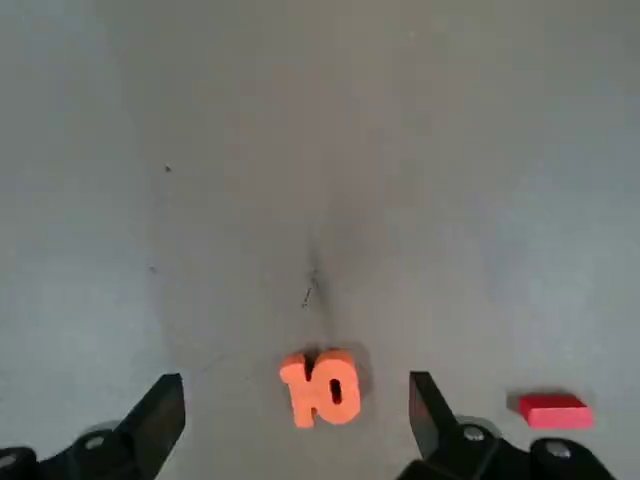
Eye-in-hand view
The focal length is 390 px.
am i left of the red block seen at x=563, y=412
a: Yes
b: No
a: Yes
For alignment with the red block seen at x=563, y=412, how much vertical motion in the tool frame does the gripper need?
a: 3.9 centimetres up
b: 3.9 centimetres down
b: 3.9 centimetres down
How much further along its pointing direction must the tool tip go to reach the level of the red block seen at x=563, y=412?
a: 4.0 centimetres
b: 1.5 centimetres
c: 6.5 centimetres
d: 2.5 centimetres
a: 4.0 centimetres
